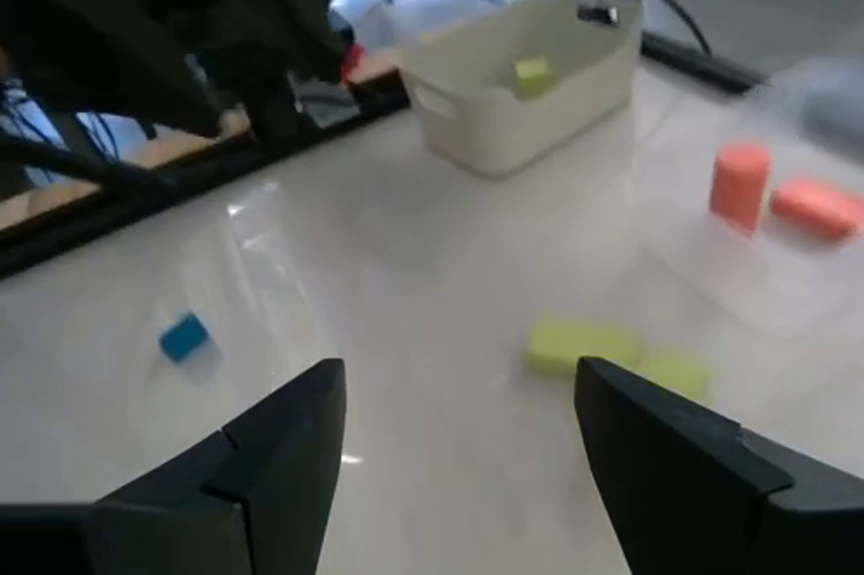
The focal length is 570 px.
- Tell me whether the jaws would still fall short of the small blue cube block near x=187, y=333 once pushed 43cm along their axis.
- no
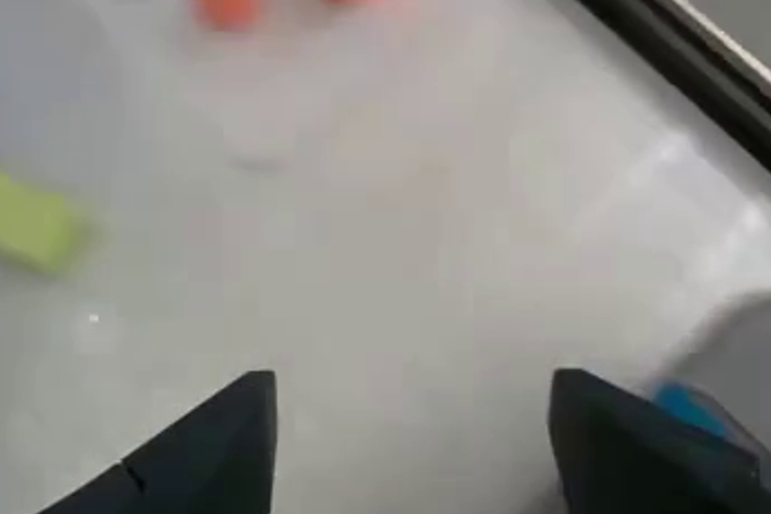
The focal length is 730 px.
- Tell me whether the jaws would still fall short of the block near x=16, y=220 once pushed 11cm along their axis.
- yes
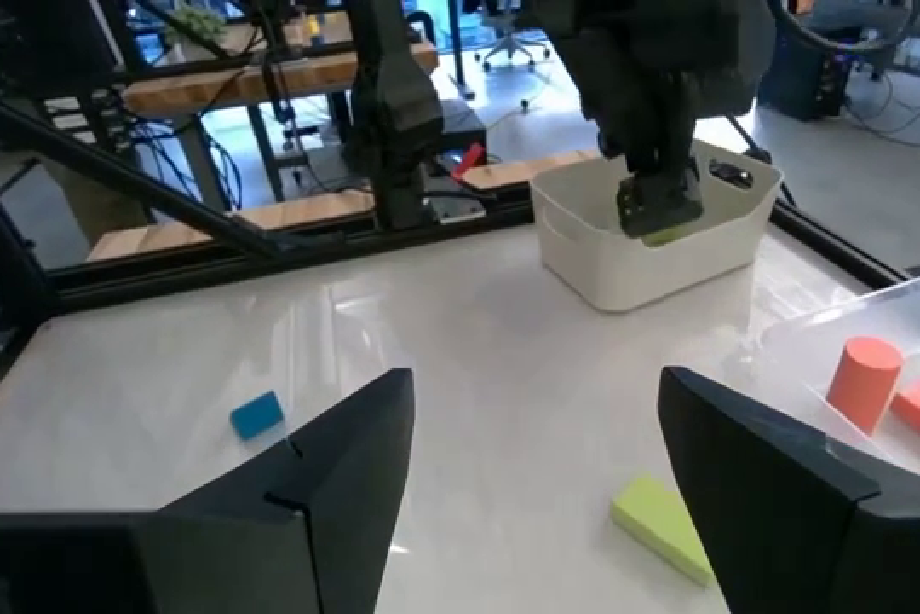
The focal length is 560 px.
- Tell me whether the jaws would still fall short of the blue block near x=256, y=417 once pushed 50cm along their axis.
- no
